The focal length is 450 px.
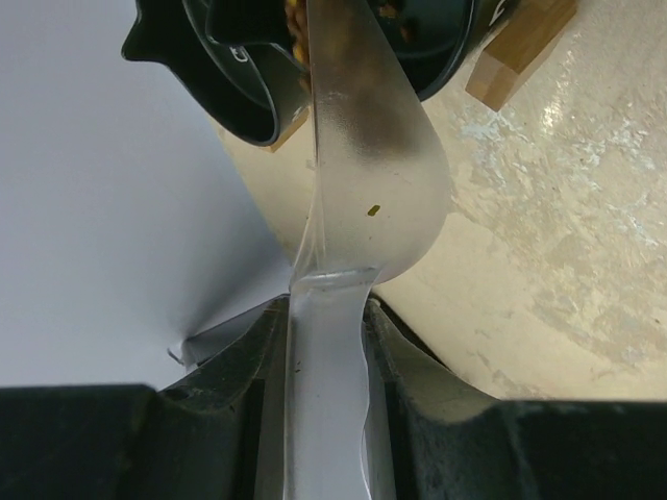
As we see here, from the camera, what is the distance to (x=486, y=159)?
26.1 cm

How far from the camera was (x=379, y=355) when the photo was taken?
97mm

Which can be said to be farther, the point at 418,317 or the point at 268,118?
the point at 418,317

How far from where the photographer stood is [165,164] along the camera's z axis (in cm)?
55.6

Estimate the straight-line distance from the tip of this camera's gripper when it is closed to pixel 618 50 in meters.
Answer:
0.152

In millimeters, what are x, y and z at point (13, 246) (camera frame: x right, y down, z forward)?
(-340, -4, 473)

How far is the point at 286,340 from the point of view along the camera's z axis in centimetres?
11.4

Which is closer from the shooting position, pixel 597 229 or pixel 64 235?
pixel 597 229

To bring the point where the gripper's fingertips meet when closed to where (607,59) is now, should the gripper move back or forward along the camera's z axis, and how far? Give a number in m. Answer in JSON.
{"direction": "forward", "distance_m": 0.027}

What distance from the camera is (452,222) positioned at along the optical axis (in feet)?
1.094

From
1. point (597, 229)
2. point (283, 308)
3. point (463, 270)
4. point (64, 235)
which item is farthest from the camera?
point (64, 235)

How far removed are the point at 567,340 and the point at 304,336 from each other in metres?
0.288

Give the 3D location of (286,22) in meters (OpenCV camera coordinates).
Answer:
(-0.023, -0.108, 0.215)

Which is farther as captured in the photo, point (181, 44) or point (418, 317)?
point (418, 317)

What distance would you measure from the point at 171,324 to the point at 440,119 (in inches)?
22.70

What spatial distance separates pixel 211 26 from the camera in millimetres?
203

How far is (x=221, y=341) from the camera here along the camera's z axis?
732mm

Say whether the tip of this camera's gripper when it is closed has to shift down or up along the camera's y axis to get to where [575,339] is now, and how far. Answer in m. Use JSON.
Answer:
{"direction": "down", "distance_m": 0.038}

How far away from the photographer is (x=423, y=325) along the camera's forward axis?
540mm

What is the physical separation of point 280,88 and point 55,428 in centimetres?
26.0

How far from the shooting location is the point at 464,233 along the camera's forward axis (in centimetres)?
33.4

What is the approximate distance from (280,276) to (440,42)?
0.677m

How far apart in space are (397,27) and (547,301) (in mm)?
221

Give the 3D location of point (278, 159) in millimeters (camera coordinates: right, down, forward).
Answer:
(-57, -94, 474)

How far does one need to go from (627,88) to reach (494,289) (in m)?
0.209

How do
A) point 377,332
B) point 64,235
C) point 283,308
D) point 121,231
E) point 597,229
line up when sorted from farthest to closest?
point 121,231, point 64,235, point 597,229, point 283,308, point 377,332

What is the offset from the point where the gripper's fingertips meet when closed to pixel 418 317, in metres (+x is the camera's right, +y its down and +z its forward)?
(0.103, 0.051, 0.384)
